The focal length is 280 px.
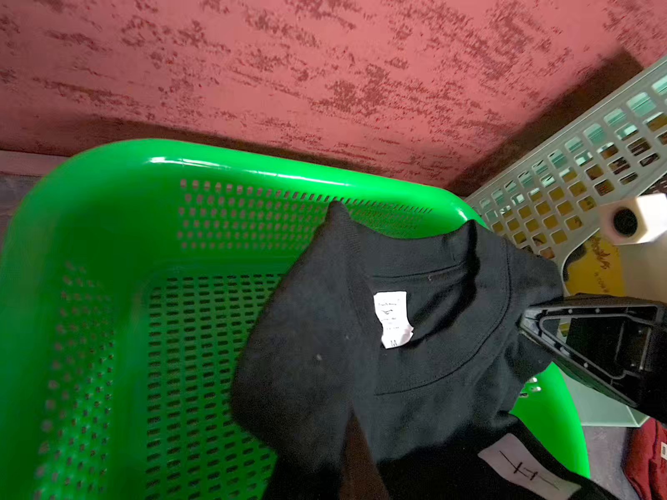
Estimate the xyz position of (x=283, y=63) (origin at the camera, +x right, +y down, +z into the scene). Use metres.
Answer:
(-0.043, -0.149, 0.236)

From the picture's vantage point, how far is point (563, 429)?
246mm

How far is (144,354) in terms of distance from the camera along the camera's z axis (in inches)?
7.78

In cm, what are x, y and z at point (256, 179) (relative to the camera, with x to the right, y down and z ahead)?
(-5.6, -4.7, 19.8)

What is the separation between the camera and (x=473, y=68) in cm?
29.8

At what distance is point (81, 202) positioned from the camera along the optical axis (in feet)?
0.48

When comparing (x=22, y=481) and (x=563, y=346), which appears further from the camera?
(x=563, y=346)

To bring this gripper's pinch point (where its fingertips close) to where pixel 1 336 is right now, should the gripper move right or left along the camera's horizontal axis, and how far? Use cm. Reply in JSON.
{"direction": "left", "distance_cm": 13.1}

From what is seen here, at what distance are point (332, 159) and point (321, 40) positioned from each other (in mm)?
145

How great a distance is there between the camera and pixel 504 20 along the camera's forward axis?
25.8 centimetres

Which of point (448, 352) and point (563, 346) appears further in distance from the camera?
point (563, 346)

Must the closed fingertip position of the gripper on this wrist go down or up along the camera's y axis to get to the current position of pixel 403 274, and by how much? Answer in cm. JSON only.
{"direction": "up", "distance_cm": 3.4}

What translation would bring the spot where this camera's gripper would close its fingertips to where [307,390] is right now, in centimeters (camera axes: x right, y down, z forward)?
(-0.4, -1.5, -2.1)

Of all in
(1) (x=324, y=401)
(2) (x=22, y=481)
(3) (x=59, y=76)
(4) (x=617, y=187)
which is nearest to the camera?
(1) (x=324, y=401)

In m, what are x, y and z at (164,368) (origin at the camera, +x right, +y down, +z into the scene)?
(-0.123, 0.081, 0.200)

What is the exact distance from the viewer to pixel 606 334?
214 millimetres

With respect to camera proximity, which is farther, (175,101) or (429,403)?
(175,101)

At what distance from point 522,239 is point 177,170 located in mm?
441

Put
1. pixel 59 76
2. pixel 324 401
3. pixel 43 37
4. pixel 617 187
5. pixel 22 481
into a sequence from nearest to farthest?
pixel 324 401
pixel 22 481
pixel 43 37
pixel 59 76
pixel 617 187

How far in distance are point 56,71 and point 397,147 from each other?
0.34m

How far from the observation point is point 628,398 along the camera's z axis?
0.20 metres

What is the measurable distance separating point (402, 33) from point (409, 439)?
0.962ft

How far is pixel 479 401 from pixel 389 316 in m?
0.09

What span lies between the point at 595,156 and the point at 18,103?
572 millimetres

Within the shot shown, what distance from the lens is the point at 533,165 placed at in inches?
15.73

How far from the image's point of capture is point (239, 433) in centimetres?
20.5

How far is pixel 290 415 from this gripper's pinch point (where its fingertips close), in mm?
29
